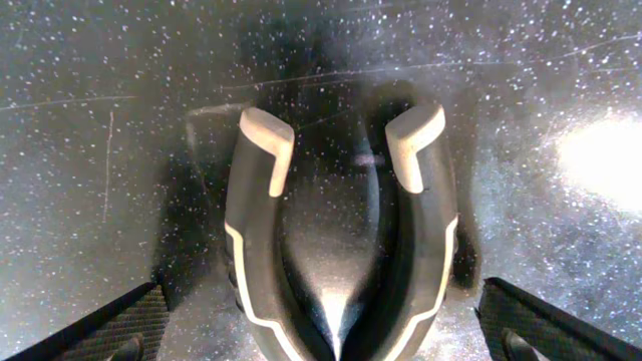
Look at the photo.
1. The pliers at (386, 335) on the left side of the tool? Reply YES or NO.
NO
